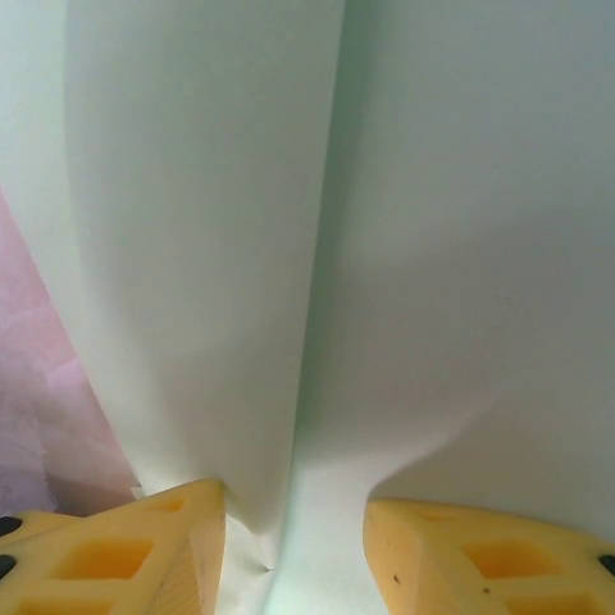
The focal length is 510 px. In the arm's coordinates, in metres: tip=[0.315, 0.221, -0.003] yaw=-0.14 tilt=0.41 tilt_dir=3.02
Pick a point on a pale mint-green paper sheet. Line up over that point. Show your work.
Pale mint-green paper sheet: pixel (154, 131)
Where the gripper would land: (310, 503)
Gap right in the picture ≈ -0.018 m
Gap up in the picture ≈ 0.065 m
Picture right, in the arm's axes = (cos(yaw), sin(yaw)) = (cos(-0.14), sin(-0.14)) = (0.990, -0.140)
Picture up, in the arm's axes = (-sin(yaw), cos(yaw)) = (0.140, 0.990)
Move = gap right × picture right + gap up × picture up = -0.018 × (0.990, -0.140) + 0.065 × (0.140, 0.990) = (-0.009, 0.067) m
New position = tip + move = (0.315, 0.221) + (-0.009, 0.067) = (0.306, 0.288) m
Distance to move = √((-0.009)² + 0.067²) = 0.068 m
Already lined up (within 0.02 m)? 0.068 ≥ 0.02, so no
